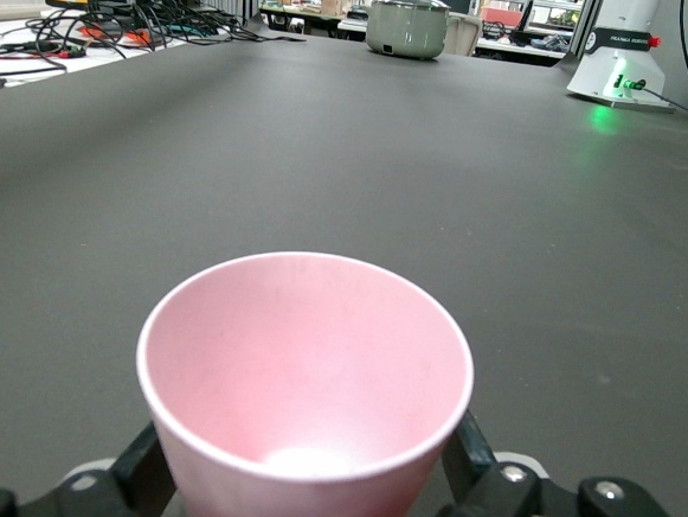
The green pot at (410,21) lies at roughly one hundred thirty-three centimetres from the camera.
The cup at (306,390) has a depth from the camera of sixteen centimetres.
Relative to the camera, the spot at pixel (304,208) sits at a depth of thirty-seven centimetres.
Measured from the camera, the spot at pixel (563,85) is one hundred nineteen centimetres away.
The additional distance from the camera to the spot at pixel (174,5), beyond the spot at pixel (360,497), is one hundred eighteen centimetres.
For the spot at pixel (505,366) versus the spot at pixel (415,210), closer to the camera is the spot at pixel (505,366).
